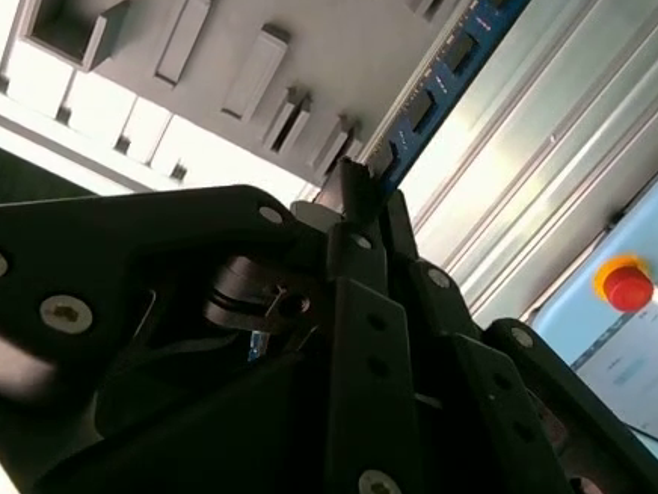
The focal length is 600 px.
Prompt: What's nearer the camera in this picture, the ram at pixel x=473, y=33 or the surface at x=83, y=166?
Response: The ram at pixel x=473, y=33

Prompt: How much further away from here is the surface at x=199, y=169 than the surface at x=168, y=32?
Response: 6 cm

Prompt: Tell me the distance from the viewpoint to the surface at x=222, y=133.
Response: 37 cm

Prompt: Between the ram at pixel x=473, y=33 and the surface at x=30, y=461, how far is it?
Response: 13 cm

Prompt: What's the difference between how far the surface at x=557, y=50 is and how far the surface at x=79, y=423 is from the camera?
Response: 28 cm

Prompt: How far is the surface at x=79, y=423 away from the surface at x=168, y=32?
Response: 30 cm

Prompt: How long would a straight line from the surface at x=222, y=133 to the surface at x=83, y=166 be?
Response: 10 cm

